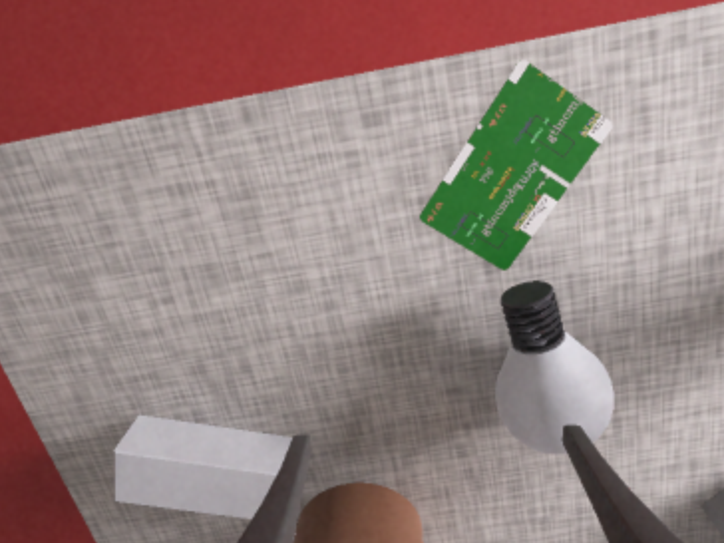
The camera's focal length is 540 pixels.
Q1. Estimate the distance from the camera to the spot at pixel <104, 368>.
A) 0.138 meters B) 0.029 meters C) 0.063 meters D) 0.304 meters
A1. D

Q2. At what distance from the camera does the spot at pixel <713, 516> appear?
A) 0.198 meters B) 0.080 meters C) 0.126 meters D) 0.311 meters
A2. D

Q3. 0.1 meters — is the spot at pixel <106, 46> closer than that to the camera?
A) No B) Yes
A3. A

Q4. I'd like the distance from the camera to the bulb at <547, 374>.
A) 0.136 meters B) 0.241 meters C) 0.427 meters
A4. B

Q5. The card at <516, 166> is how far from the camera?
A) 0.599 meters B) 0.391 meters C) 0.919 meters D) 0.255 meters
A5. D

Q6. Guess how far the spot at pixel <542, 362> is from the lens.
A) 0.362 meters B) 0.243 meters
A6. B

